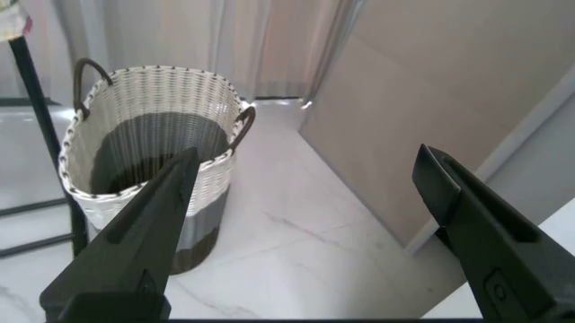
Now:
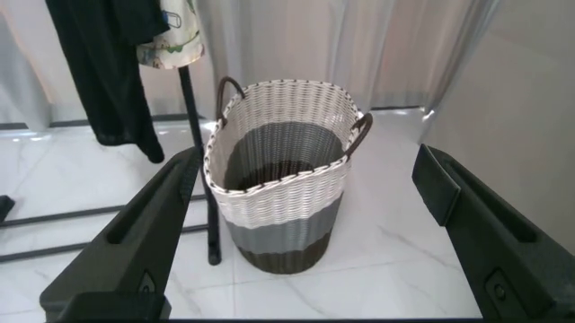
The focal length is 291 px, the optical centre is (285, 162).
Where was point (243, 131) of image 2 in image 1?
[112, 123]
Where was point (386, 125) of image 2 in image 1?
[270, 115]
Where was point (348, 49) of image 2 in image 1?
[230, 38]
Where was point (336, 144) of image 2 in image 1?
[221, 135]
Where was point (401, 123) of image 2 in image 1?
[283, 113]
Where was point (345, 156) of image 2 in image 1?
[230, 150]
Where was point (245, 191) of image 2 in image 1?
[118, 194]
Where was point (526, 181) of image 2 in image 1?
[381, 163]
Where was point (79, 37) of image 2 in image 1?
out of view
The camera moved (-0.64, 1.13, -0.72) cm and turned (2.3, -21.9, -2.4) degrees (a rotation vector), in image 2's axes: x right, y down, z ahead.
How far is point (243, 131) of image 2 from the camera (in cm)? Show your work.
Same point in image 1: (112, 123)
Lens distortion: small
Corrected for the turn = (112, 123) rotated by (-2.3, 21.9, 2.4) degrees = (241, 135)
Disparity in y = 135 - 131 = 4 px, too small to triangulate
Estimated depth ≈ 85.1 cm
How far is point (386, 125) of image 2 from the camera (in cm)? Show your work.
Same point in image 1: (270, 115)
Lens distortion: small
Corrected for the turn = (270, 115) rotated by (-2.3, 21.9, 2.4) degrees = (387, 127)
Disparity in y = 127 - 125 = 2 px, too small to triangulate
Estimated depth ≈ 154.9 cm
